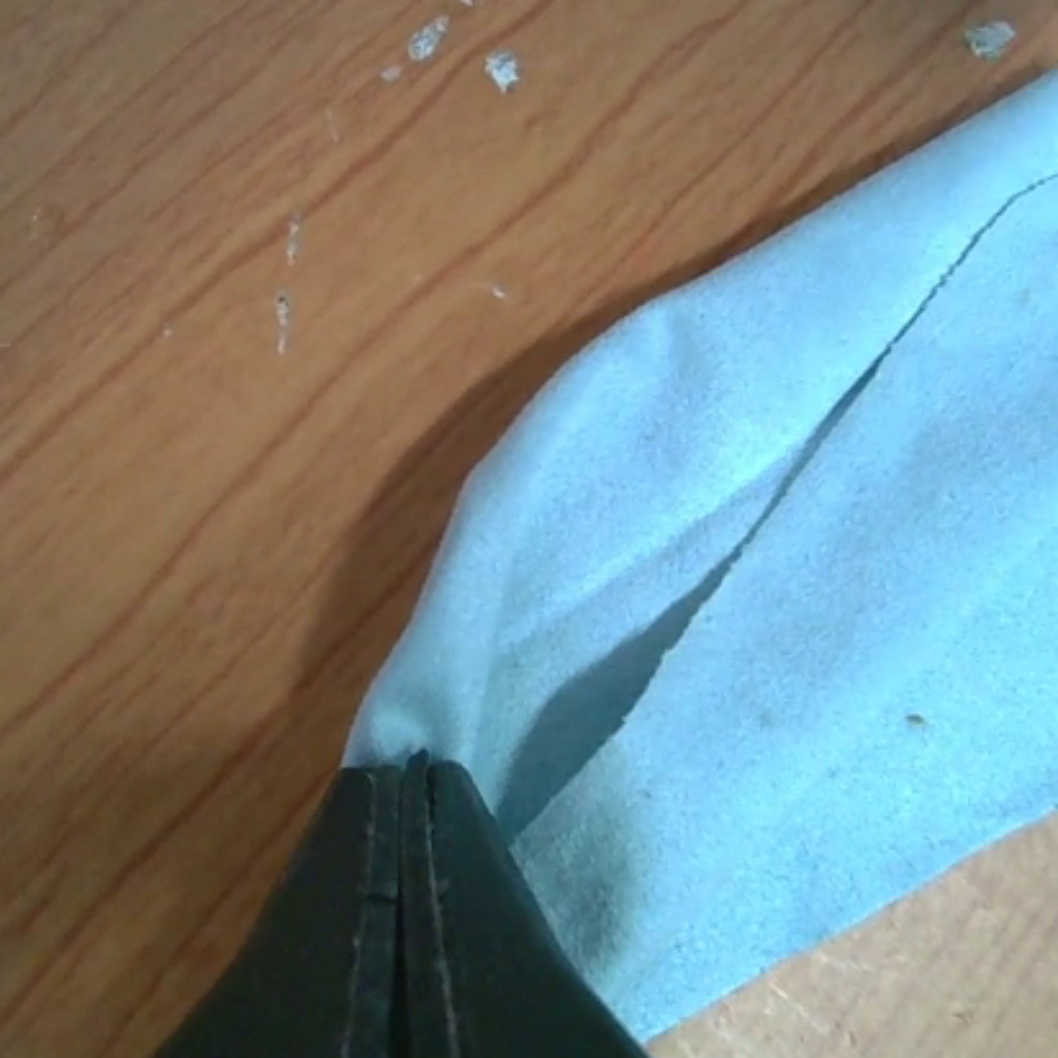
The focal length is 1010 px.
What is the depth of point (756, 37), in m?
0.117
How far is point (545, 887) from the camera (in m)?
0.096
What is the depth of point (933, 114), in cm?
11.7
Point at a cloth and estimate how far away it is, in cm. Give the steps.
Location: (828, 576)
Opposite edges: (665, 298), (981, 846)
Apparent size = sqrt((981 - 665)**2 + (846 - 298)**2) = 633 px
Actual size ~ 6.5 cm
Depth = focal length * actual size / apparent size = 1010 * 6.5 / 633 = 10.4 cm
